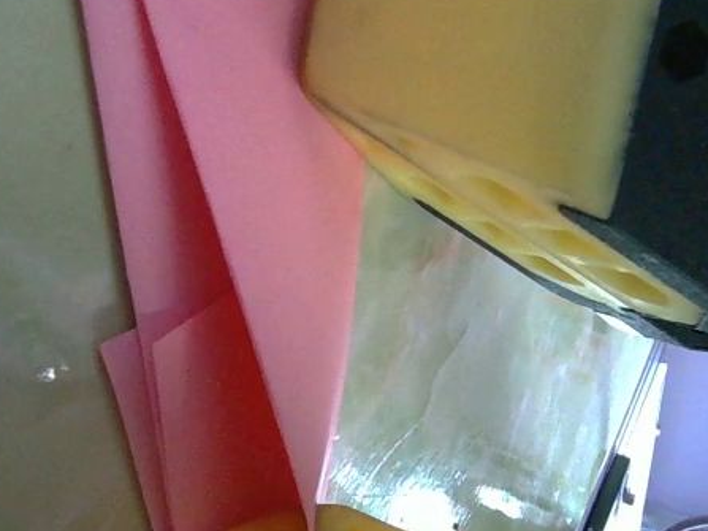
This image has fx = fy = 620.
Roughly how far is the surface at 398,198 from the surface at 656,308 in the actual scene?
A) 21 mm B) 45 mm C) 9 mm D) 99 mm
B
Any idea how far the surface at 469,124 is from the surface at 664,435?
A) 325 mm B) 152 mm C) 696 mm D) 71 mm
C
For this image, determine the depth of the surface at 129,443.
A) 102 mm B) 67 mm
B
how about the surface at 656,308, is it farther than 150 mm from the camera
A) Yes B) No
B
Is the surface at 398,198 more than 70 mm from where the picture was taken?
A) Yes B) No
A
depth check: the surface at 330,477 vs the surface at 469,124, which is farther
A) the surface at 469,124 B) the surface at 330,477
B
